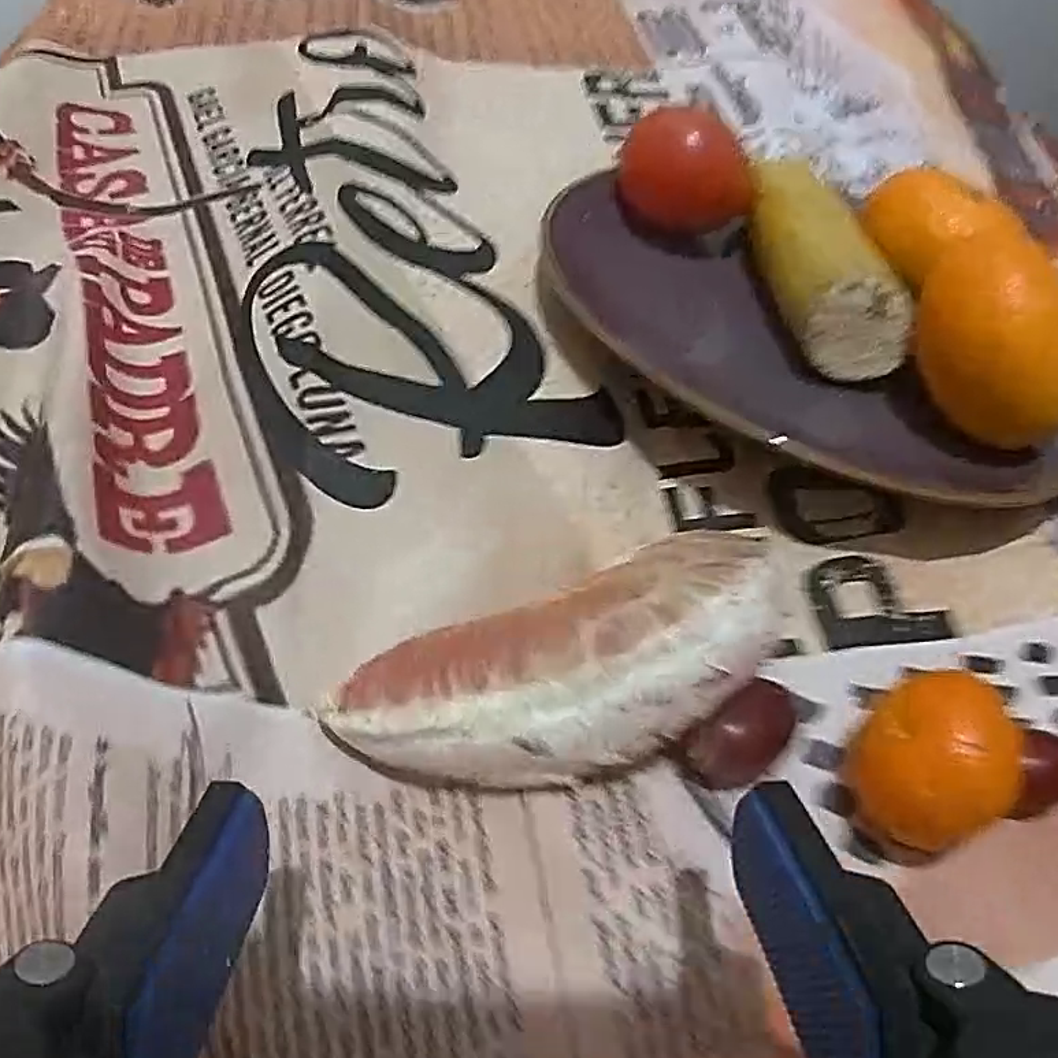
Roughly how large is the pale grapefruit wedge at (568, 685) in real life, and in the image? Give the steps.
True size: about 9.1 cm
Endpoints: (369, 764), (781, 602)
Size in the image = sqrt((781 - 369)^2 + (764 - 602)^2) = 443 px
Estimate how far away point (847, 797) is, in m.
0.168
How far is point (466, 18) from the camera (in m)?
0.383
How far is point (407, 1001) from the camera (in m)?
0.138
